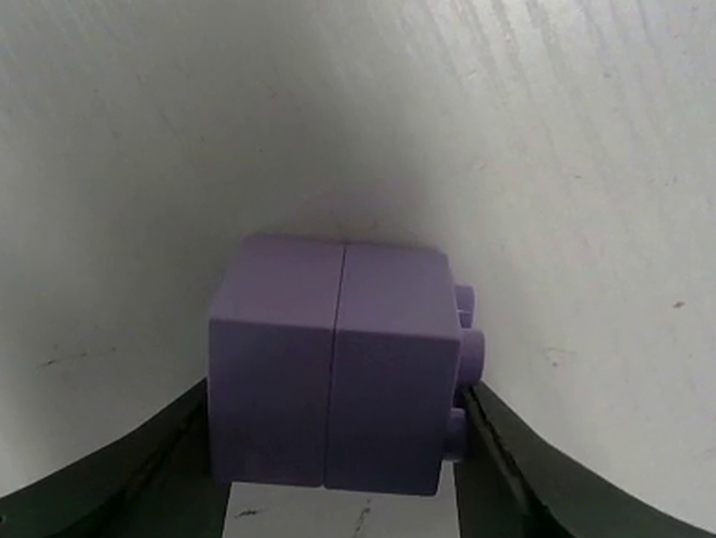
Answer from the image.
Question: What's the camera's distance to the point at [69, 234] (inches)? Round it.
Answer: Roughly 5 in.

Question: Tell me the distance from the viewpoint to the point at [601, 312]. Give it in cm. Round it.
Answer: I'd say 15 cm.

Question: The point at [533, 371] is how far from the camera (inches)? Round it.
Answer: Around 6 in.

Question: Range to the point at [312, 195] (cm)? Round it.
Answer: I'd say 13 cm.

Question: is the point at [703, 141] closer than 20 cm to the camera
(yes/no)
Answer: yes

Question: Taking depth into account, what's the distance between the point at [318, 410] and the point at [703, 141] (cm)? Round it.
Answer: Close to 8 cm.

